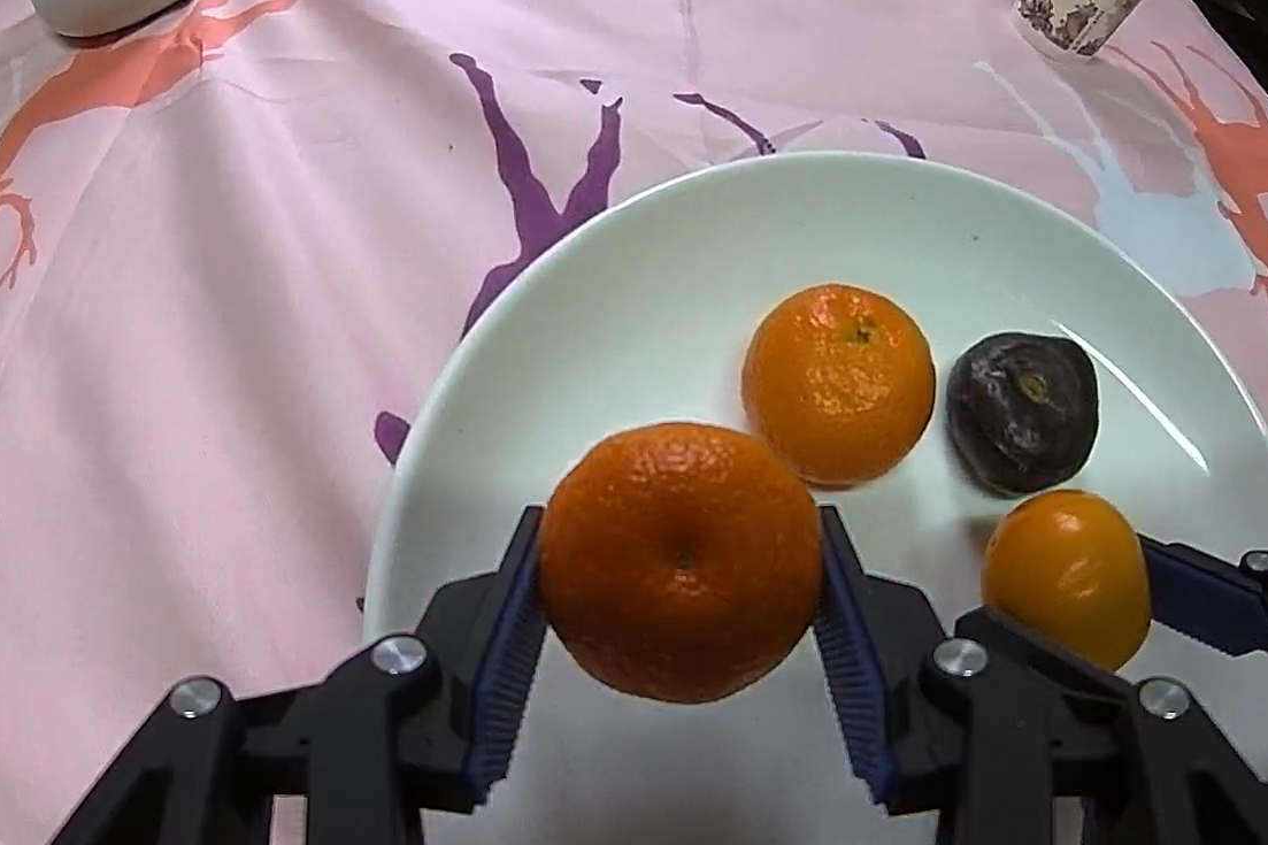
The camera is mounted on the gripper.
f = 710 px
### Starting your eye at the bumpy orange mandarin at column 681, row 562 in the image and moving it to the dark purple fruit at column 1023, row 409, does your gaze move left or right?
right

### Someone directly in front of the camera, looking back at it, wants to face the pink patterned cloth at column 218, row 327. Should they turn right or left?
right

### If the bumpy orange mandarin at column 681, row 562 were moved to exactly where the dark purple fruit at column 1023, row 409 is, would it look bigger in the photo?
no

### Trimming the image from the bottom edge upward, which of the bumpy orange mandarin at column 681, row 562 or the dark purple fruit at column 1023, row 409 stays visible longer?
the dark purple fruit

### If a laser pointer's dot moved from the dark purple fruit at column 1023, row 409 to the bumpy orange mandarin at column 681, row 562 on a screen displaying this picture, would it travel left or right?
left

